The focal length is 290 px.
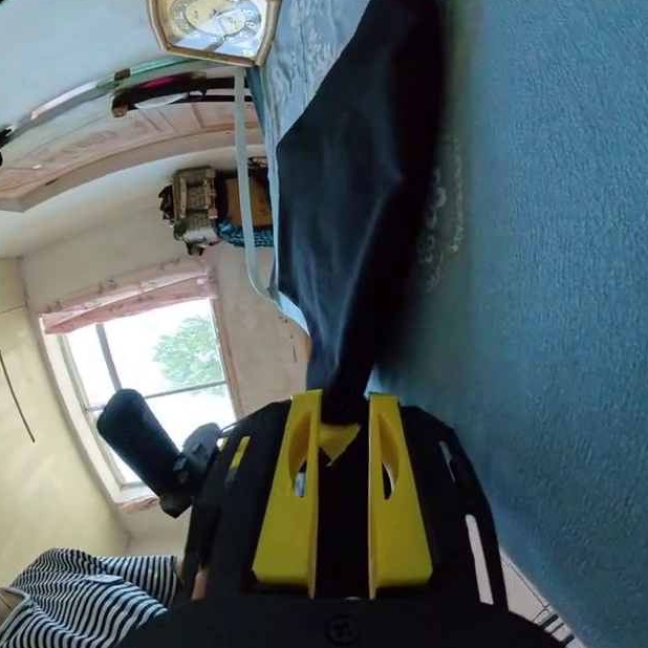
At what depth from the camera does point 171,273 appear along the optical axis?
290.2 cm

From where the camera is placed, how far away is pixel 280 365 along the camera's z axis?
11.277 ft

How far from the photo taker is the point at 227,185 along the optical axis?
2.279 metres

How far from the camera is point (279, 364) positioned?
3431 millimetres

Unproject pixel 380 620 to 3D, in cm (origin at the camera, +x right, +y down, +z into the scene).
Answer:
(0.9, 5.1, 3.3)

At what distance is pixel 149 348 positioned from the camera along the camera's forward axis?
3270mm

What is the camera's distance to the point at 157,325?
10.550ft

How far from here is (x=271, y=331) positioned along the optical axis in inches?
131.37

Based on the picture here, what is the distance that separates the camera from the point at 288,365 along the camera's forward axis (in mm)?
3451

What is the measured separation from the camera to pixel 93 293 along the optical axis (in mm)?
2840
